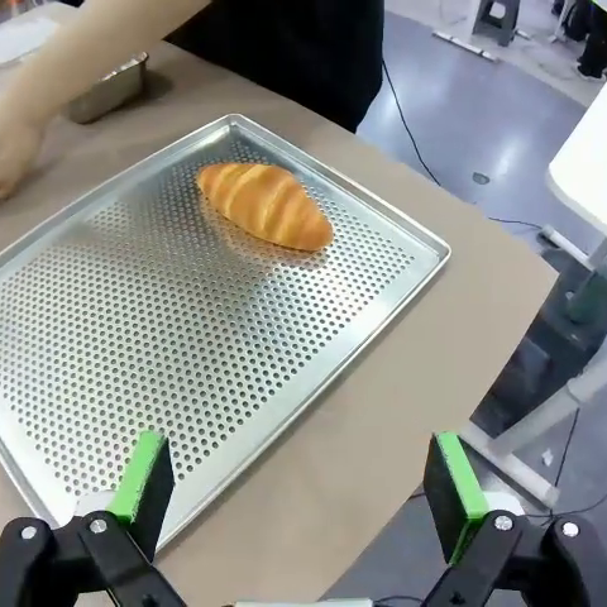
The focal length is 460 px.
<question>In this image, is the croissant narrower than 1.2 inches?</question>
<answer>no</answer>
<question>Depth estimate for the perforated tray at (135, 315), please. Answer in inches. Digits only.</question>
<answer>14.3</answer>
